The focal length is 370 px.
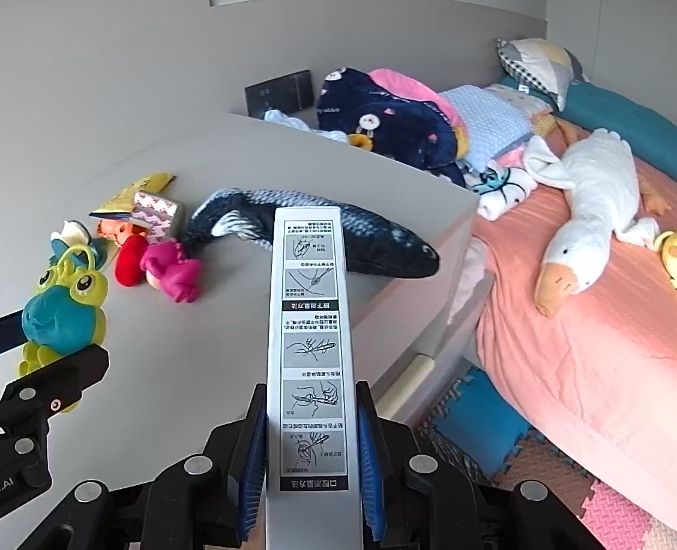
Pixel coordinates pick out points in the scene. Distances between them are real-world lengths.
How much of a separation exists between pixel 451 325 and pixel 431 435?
244mm

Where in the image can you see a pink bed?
[643,291]

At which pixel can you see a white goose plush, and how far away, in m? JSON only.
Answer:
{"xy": [583, 207], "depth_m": 0.752}

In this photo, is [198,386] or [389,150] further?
[389,150]

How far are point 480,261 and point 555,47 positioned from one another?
161.0 cm

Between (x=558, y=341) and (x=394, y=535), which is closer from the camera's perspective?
(x=394, y=535)

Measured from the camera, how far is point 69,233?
12.07 inches

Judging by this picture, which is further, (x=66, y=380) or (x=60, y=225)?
(x=60, y=225)

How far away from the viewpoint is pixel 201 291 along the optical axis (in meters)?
0.300

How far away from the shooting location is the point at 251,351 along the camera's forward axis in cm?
25.6

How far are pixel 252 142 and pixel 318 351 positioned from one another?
18.95 inches

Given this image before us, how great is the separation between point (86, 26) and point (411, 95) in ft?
1.999

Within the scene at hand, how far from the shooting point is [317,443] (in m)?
0.095

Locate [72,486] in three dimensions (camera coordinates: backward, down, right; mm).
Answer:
(-171, 141, -179)

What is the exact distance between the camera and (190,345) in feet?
0.851

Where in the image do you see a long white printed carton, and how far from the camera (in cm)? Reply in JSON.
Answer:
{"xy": [312, 381], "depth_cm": 10.6}

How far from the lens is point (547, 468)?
813 mm

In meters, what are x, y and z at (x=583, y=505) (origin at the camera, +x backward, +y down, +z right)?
(-0.709, 0.620, 0.706)

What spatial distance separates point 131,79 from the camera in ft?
1.522

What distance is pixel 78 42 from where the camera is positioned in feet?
1.183
